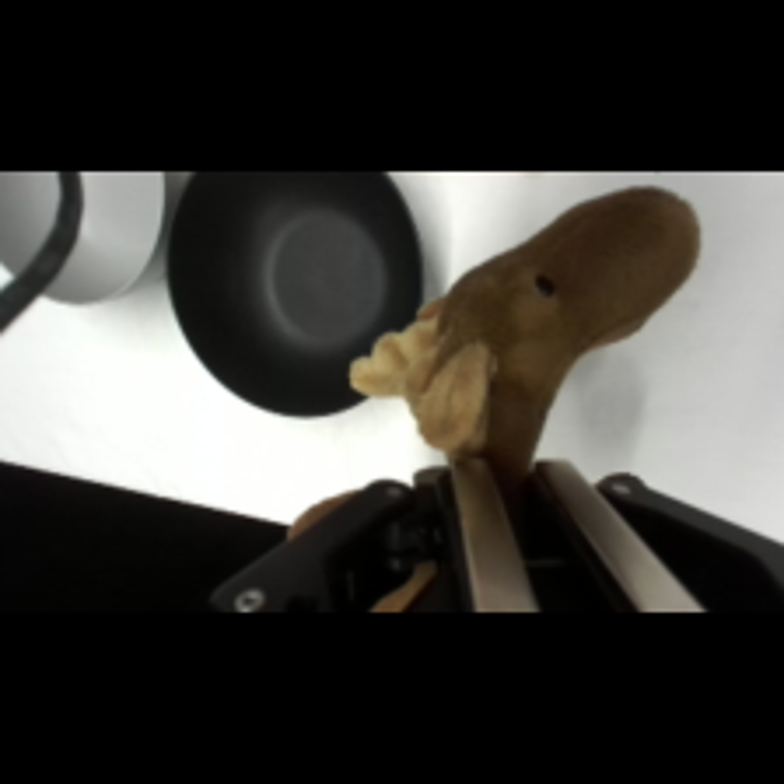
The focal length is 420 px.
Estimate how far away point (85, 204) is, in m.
0.34
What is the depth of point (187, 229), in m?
0.27
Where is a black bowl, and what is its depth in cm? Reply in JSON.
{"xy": [278, 281], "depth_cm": 32.2}
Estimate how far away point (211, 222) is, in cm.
28.0
